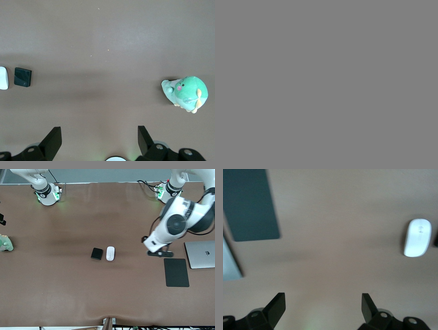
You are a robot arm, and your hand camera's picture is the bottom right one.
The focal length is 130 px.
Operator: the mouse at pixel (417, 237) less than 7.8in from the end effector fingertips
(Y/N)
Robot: N.
